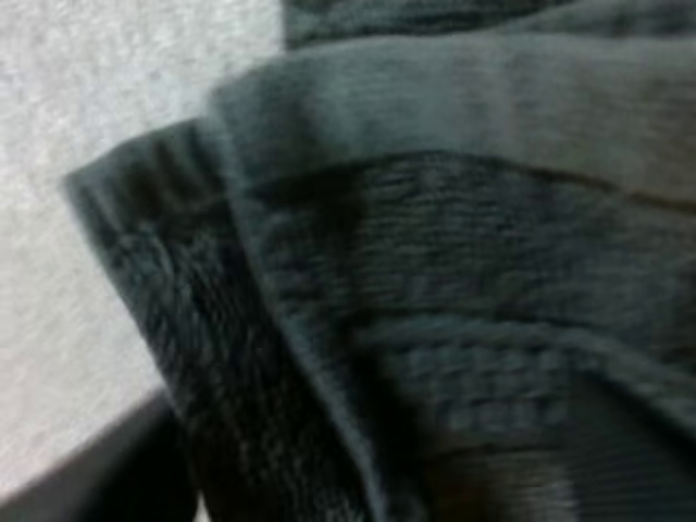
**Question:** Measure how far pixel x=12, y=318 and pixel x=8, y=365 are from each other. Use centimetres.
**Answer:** It's about 1.9 centimetres.

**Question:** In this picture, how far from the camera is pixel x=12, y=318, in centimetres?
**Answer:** Maybe 19.8 centimetres.

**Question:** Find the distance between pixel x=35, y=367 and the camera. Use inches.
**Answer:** 8.0 inches, roughly.

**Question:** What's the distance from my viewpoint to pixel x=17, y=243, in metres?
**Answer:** Somewhere near 0.186 metres.

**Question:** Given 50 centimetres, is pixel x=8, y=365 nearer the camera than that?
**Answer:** yes

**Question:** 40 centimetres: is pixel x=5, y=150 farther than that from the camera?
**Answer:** no

